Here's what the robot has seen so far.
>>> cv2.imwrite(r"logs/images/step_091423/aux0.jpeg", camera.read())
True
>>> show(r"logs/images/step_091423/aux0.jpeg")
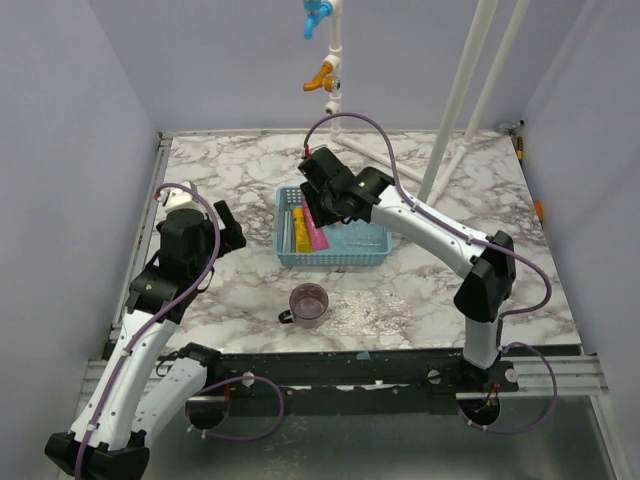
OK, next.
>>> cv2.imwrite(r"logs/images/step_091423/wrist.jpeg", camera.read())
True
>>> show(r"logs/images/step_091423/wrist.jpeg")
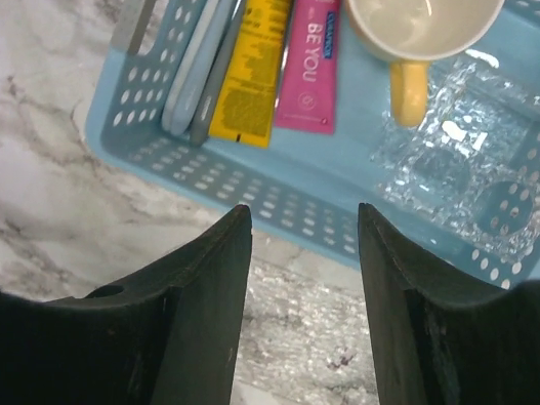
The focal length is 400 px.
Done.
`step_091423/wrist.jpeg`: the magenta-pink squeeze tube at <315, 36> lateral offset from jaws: Right by 0.3 centimeters.
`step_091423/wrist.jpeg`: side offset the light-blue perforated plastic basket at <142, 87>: Left by 10.9 centimeters.
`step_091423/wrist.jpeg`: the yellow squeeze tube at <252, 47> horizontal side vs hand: Left.
